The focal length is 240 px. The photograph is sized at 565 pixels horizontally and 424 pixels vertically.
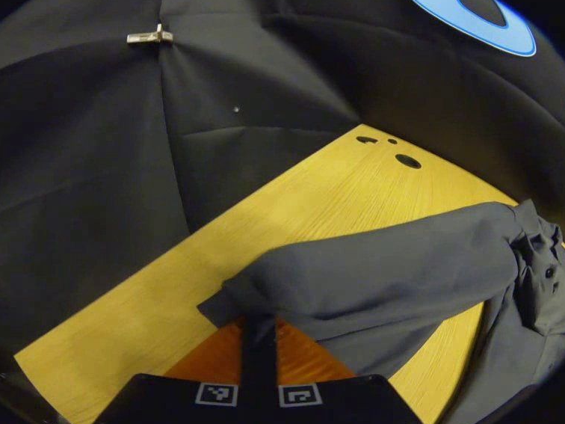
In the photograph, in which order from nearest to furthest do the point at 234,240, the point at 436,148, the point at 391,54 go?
the point at 234,240, the point at 391,54, the point at 436,148

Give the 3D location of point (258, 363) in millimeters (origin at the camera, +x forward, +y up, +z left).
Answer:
(86, -77, 9)

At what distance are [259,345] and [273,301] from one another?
0.172ft

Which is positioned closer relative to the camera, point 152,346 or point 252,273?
point 152,346

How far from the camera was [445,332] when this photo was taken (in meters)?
0.140

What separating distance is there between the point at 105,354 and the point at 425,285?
0.253m

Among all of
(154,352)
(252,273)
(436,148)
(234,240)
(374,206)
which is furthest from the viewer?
(436,148)

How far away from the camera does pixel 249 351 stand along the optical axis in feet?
0.318

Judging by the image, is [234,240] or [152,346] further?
[234,240]

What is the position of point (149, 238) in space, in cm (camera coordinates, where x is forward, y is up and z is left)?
(50.0, -7.2, 31.2)

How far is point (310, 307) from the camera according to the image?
0.153 metres

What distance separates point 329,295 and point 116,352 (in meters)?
0.156

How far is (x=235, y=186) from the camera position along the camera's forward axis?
1.834ft

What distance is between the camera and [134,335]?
114 millimetres

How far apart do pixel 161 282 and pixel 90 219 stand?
1.254 feet

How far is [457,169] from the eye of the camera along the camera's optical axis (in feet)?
1.380

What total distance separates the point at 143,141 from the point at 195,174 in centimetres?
14.7

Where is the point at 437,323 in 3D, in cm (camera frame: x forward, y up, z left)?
(14.3, -9.9, -12.8)

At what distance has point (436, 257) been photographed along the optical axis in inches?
7.84

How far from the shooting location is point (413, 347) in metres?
0.127

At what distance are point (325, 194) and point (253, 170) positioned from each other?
0.309m

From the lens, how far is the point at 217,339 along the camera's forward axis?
0.105 meters

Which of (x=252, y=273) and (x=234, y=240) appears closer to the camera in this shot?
(x=252, y=273)
